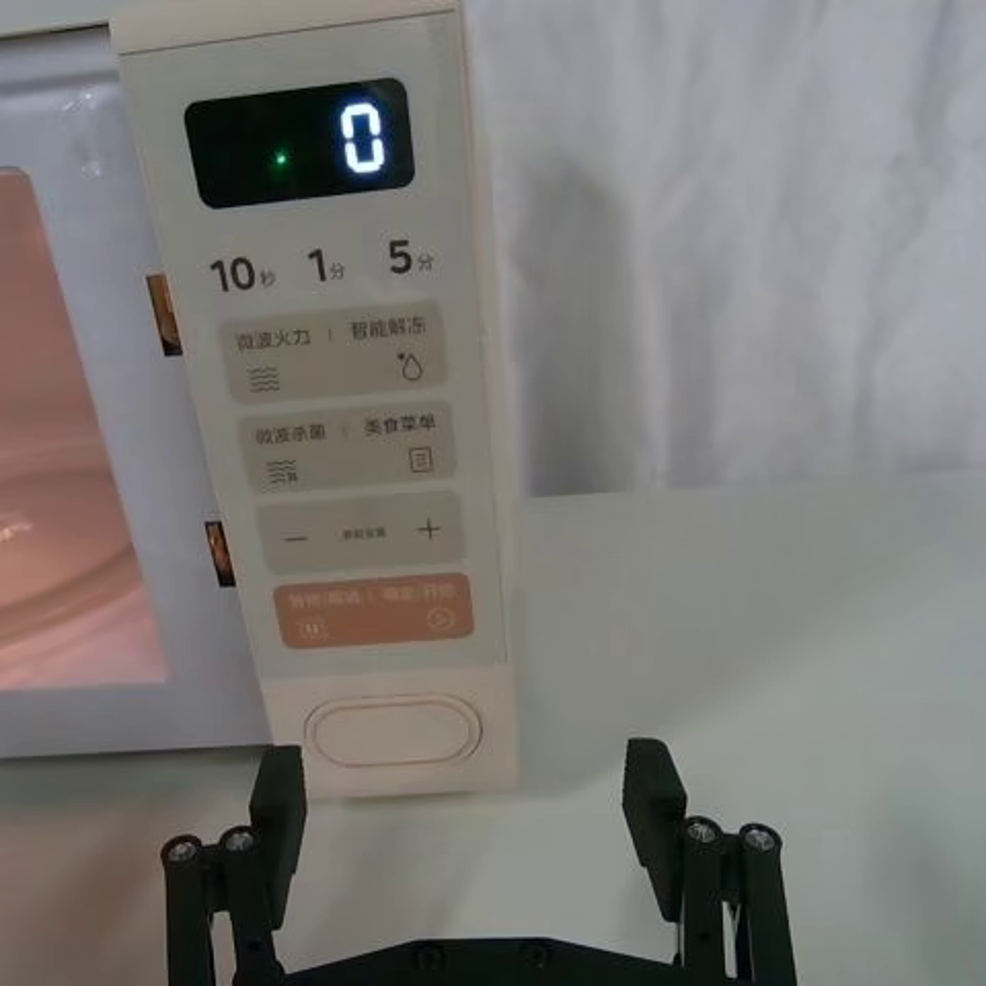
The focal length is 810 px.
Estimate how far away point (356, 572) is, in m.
0.239
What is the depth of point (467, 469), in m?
0.224
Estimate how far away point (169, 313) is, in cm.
21.0
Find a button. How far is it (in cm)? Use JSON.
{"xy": [391, 734], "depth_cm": 26.5}
